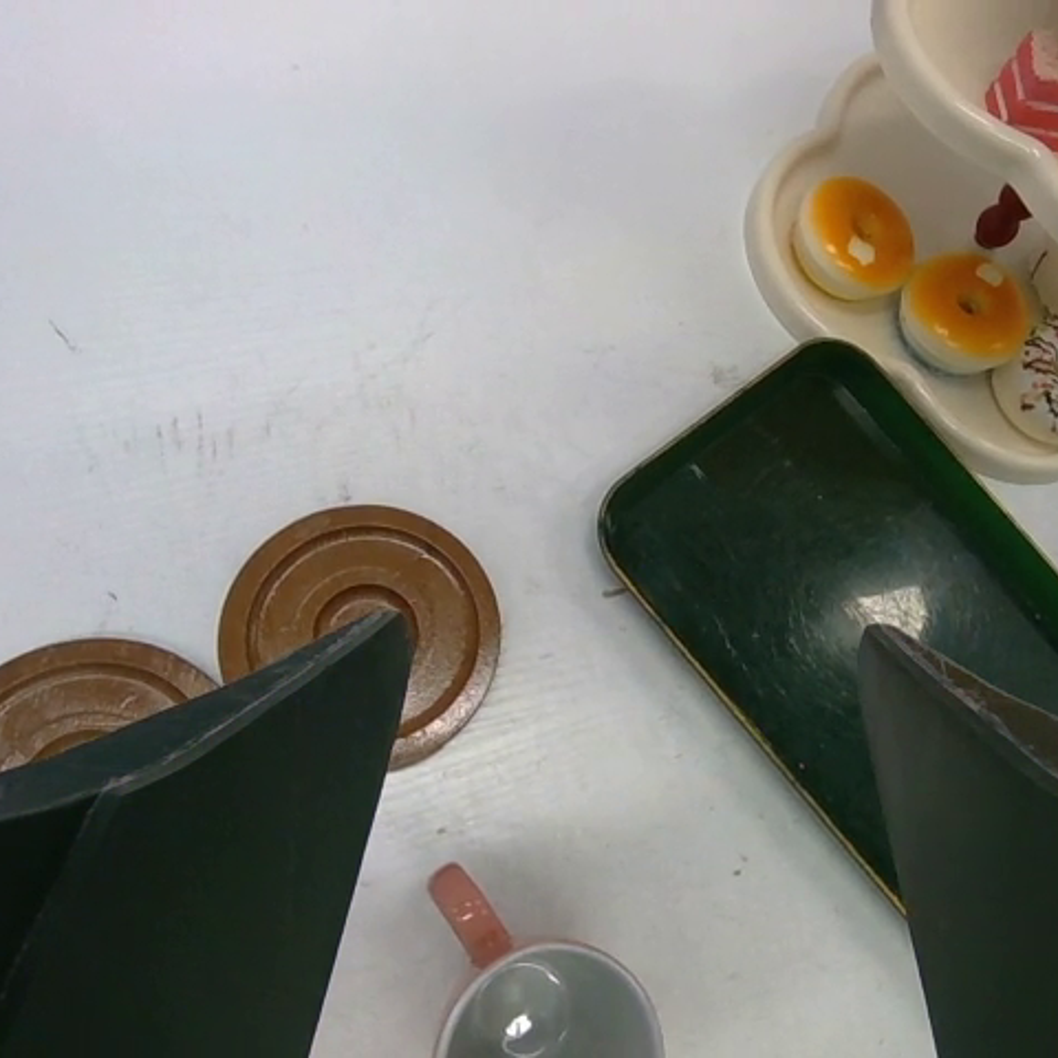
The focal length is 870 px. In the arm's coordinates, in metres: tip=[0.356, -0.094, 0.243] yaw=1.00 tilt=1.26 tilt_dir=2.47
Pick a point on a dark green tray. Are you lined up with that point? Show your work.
Dark green tray: pixel (807, 516)
Where the gripper would land if lowered straight down: (497, 765)
Offset right in the picture ≈ 0.141 m
Offset up in the picture ≈ 0.124 m
Picture right, in the arm's axes = (cos(yaw), sin(yaw)) = (cos(1.00), sin(1.00)) = (0.540, 0.841)
Picture up, in the arm's axes = (-sin(yaw), cos(yaw)) = (-0.841, 0.540)
Move = offset right × picture right + offset up × picture up = 0.141 × (0.540, 0.841) + 0.124 × (-0.841, 0.540) = (-0.028, 0.186) m
New position = tip + move = (0.356, -0.094) + (-0.028, 0.186) = (0.328, 0.092) m
Distance to move = √((-0.028)² + 0.186²) = 0.188 m
Lined up (within 0.02 m)? 0.188 ≥ 0.02, so no
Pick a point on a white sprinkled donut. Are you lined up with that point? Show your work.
White sprinkled donut: pixel (1056, 391)
Where the gripper would land if lowered straight down: (497, 765)
Offset right in the picture ≈ 0.271 m
Offset up in the picture ≈ 0.196 m
Picture right, in the arm's axes = (cos(yaw), sin(yaw)) = (cos(1.00), sin(1.00)) = (0.540, 0.841)
Picture up, in the arm's axes = (-sin(yaw), cos(yaw)) = (-0.841, 0.540)
Move = offset right × picture right + offset up × picture up = 0.271 × (0.540, 0.841) + 0.196 × (-0.841, 0.540) = (-0.018, 0.334) m
New position = tip + move = (0.356, -0.094) + (-0.018, 0.334) = (0.338, 0.240) m
Distance to move = √((-0.018)² + 0.334²) = 0.334 m
Lined up (within 0.02 m)? 0.334 ≥ 0.02, so no
